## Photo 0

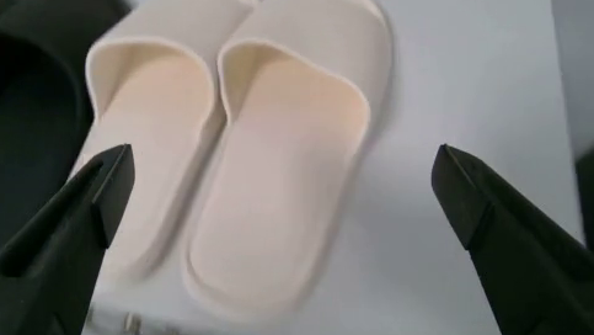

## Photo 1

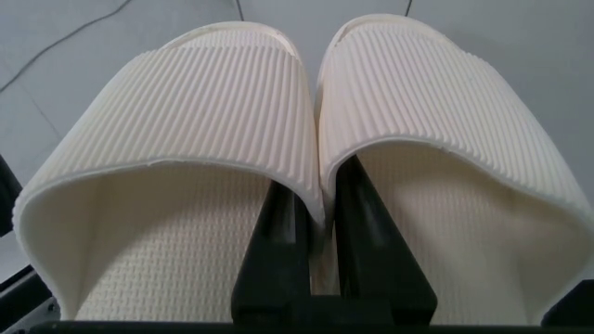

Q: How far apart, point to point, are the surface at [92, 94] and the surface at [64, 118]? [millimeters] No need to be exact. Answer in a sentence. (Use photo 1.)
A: A straight line from the surface at [92, 94] to the surface at [64, 118] would be 96 mm long.
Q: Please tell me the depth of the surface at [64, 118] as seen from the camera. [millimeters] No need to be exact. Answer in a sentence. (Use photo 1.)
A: The distance between the lens and the surface at [64, 118] is 815 mm.
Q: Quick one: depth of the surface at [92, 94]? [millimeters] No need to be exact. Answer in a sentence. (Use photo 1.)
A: Along the camera's viewing axis, the surface at [92, 94] is 844 mm out.
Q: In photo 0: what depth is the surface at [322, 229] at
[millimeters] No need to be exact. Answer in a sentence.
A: The surface at [322, 229] sits 273 mm from the camera.
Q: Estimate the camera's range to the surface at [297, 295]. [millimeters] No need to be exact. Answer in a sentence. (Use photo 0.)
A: The distance between the lens and the surface at [297, 295] is 255 mm.
